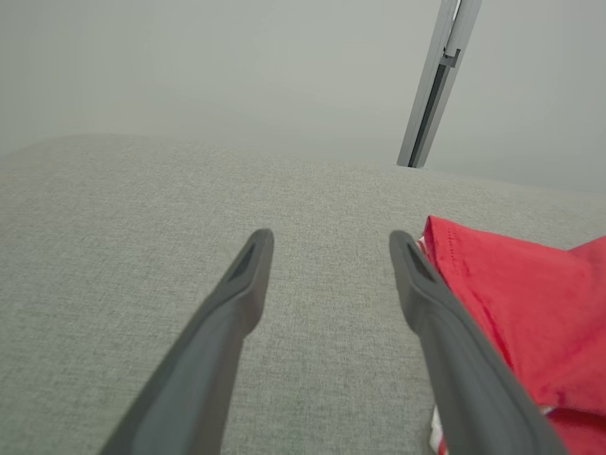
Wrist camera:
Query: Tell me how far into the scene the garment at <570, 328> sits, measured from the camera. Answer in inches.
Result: 6.2 inches or so.
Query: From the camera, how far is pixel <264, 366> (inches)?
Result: The camera is 6.8 inches from pixel <264, 366>.
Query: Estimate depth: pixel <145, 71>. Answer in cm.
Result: Estimated at 65.2 centimeters.
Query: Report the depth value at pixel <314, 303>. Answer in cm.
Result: It's 20.4 centimeters away.
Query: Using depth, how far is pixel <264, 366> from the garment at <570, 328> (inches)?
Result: approx 6.8 inches
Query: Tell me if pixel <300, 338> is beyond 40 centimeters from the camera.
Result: No
